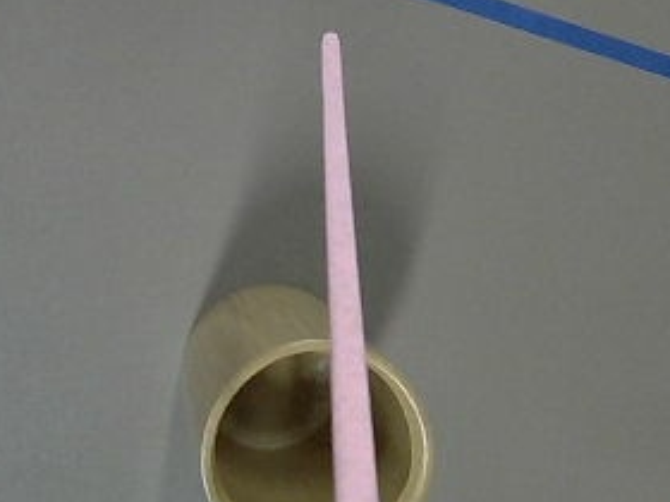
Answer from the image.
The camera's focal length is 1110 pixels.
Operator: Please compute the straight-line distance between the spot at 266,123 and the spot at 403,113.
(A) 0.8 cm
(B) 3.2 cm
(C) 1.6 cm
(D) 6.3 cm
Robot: D
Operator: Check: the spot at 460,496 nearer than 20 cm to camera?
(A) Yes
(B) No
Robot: B
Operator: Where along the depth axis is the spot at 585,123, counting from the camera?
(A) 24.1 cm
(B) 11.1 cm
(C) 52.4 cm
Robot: C
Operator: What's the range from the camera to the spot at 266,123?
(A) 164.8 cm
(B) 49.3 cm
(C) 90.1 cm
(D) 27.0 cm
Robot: B
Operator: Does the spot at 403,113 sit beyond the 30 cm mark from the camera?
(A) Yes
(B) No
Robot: A
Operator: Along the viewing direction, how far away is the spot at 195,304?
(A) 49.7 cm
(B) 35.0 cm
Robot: A
